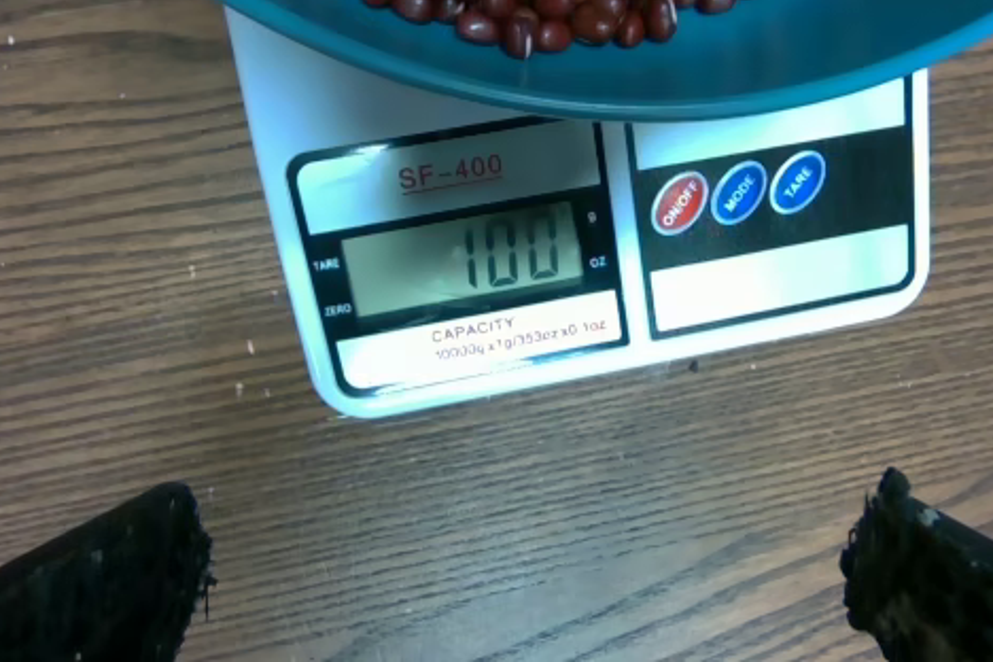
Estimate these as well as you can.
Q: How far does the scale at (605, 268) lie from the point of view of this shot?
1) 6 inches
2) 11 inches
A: 1) 6 inches
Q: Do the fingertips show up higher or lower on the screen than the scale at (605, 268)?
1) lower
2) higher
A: 1) lower
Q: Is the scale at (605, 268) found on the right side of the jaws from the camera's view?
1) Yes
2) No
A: 1) Yes
